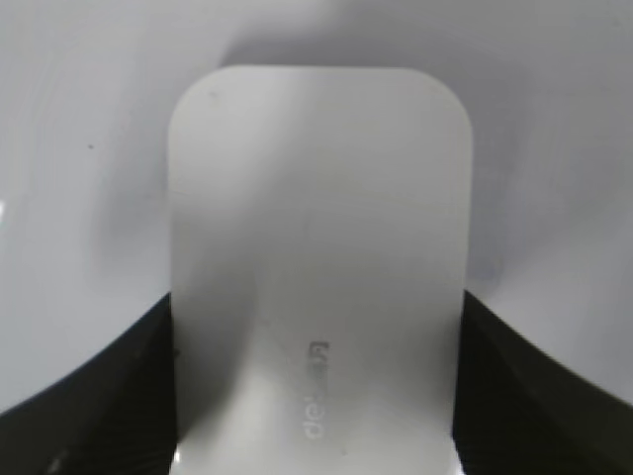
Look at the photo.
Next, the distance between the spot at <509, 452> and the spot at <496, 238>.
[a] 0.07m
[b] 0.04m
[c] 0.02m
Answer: a
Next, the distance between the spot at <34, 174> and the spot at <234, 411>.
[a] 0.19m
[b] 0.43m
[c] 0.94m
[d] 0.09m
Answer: d
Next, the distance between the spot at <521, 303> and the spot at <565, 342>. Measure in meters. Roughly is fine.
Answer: 0.02m
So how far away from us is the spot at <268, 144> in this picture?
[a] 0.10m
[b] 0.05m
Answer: a
